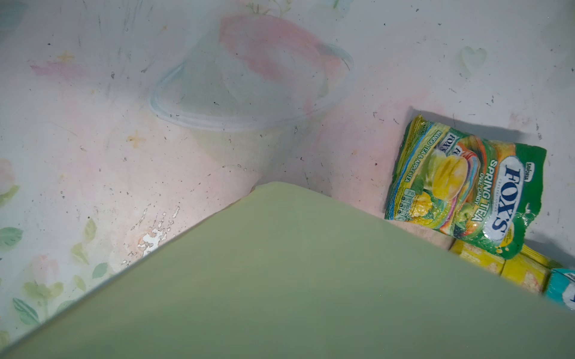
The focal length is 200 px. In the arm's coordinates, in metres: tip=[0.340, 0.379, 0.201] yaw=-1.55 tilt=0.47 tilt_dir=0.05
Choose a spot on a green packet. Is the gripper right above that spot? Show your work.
Green packet: at (466, 188)
Going straight down, the gripper lands at: (293, 225)
Error right in the picture: about 0.207 m
Error up in the picture: about 0.049 m
Picture right, in the arm's axes = (cos(yaw), sin(yaw)) = (cos(-1.55), sin(-1.55)) = (0.021, -1.000)
Picture up, in the arm's axes = (-sin(yaw), cos(yaw)) = (1.000, 0.021)
Move = error right * picture right + error up * picture up = 0.207 * (0.021, -1.000) + 0.049 * (1.000, 0.021) = (0.053, -0.206) m
Target = tip + move = (0.340, 0.379) + (0.053, -0.206) = (0.393, 0.173) m
Length of the move = sqrt(0.053^2 + (-0.206)^2) = 0.213 m
Lined up (within 0.02 m)? 0.213 >= 0.02, so no
